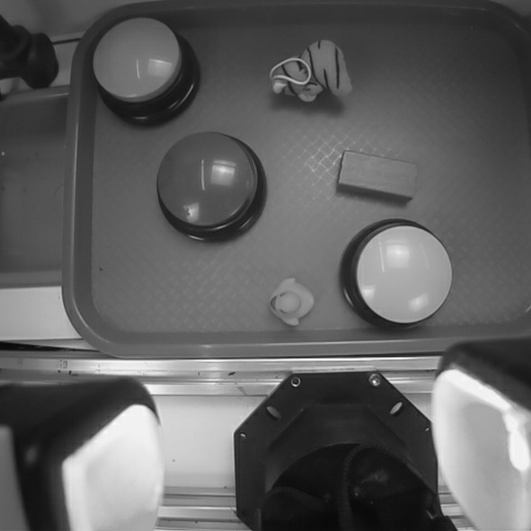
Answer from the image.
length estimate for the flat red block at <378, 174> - 0.060 m
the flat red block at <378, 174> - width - 0.031 m
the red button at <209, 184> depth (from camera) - 0.263 m
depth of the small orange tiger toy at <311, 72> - 0.262 m
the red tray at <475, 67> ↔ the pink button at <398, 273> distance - 0.199 m
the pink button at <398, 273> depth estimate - 0.260 m
